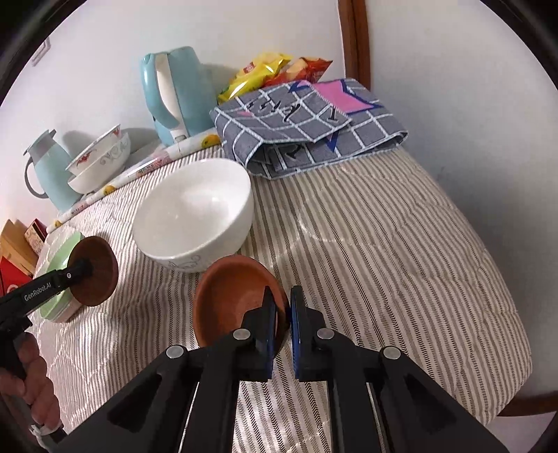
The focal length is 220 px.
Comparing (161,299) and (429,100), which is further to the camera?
(429,100)

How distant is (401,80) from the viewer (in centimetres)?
31.8

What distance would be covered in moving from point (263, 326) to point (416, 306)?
0.465 feet

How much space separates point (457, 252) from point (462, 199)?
210 mm

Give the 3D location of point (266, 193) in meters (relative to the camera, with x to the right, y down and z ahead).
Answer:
(-0.020, -0.052, 0.253)

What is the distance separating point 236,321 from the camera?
12.4 cm

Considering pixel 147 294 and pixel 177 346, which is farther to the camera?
pixel 147 294

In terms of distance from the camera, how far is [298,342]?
0.074m

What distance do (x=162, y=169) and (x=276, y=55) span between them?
320mm

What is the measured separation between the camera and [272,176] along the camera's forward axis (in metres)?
0.263

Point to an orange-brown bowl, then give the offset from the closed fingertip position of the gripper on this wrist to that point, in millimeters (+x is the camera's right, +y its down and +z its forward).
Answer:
(233,296), offset (-31, 0, -4)

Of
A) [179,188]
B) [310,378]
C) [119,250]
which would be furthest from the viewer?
[119,250]

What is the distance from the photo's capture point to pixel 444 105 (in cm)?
24.4

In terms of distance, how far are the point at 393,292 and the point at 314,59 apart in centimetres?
42.7

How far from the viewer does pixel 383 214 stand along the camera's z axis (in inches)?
8.33

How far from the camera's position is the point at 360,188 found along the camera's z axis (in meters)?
0.238

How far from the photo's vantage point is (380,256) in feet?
0.607

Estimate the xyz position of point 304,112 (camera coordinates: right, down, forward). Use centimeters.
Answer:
(3.3, -19.1, 28.8)
